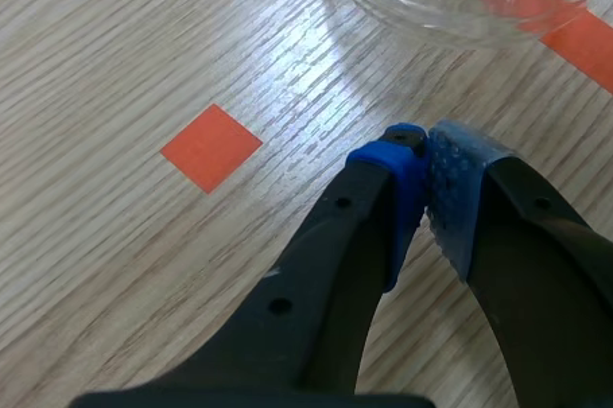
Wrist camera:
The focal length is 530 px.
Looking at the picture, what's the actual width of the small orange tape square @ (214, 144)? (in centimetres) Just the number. 2
